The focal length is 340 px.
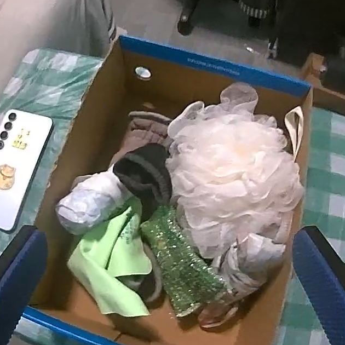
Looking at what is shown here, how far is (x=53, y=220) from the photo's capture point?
30.5 centimetres

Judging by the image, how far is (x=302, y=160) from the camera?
31.4 centimetres

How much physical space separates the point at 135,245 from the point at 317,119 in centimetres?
30.6

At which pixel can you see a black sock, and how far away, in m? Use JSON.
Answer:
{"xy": [143, 175], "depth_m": 0.295}

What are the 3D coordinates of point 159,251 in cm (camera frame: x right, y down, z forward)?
(-1.3, 7.7, 32.0)

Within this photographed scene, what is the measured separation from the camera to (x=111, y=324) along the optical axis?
341 mm

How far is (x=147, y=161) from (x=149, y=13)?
4.266 ft

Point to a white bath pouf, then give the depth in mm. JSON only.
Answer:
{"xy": [233, 172], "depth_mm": 292}

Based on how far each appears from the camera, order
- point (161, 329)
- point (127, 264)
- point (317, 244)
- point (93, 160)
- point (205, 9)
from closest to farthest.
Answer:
point (317, 244)
point (127, 264)
point (161, 329)
point (93, 160)
point (205, 9)

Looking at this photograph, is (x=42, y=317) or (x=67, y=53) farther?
(x=67, y=53)

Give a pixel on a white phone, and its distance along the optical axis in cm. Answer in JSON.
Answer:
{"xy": [9, 169], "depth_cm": 39.4}

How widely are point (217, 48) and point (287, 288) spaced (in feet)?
4.04

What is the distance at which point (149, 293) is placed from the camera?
33.6cm

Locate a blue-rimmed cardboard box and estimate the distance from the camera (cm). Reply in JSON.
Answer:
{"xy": [214, 74], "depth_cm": 35.7}

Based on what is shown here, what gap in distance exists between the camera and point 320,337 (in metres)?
0.35

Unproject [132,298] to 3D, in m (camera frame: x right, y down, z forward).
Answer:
(-0.034, 0.111, 0.278)

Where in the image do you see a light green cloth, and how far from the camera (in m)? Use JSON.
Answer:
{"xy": [104, 266], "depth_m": 0.301}

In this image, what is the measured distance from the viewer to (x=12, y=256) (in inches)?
3.75

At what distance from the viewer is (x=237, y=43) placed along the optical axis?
134.3 centimetres

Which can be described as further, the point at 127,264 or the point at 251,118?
the point at 251,118

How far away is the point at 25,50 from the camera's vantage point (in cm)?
79.2

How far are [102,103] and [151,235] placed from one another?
154 mm
